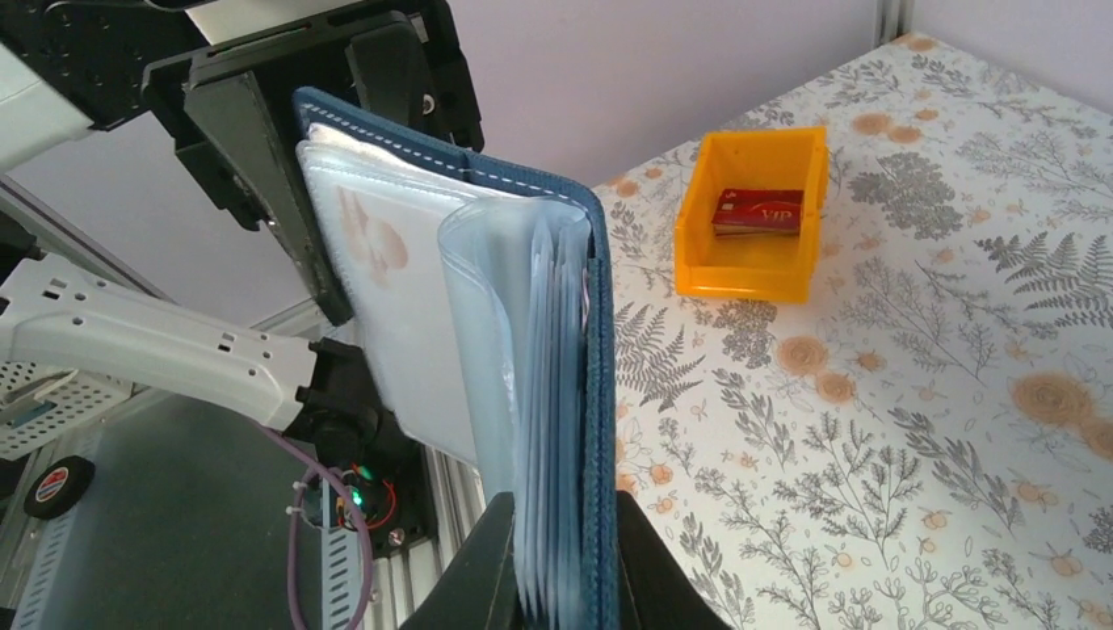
How much is the width of the yellow bin? 5 inches.
How far away from the viewer does the yellow bin sit? 23 inches.
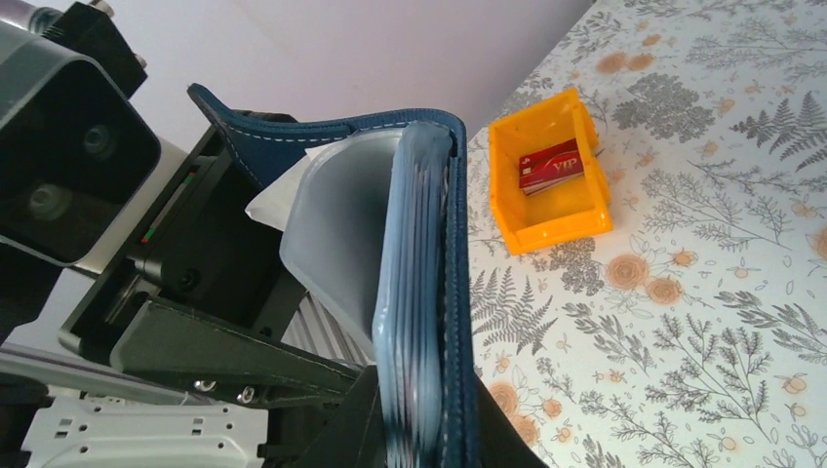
How much is the width of the orange bin? 5 inches.
How far away from the viewer does the orange bin sit? 19 inches.
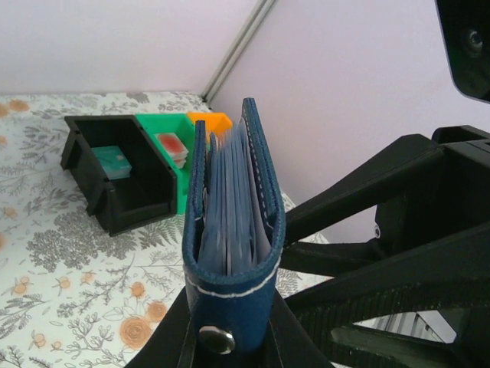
How much is the width of the black bin? 5 inches.
How far away from the viewer does the teal credit card sit? 22 inches.
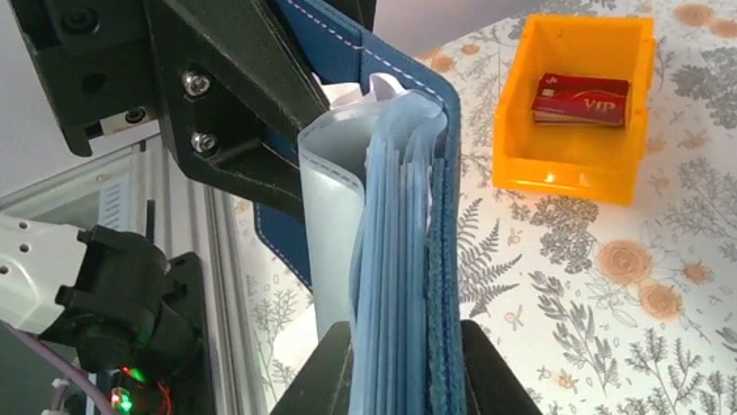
How far away from the viewer does the orange bin sit? 21 inches.
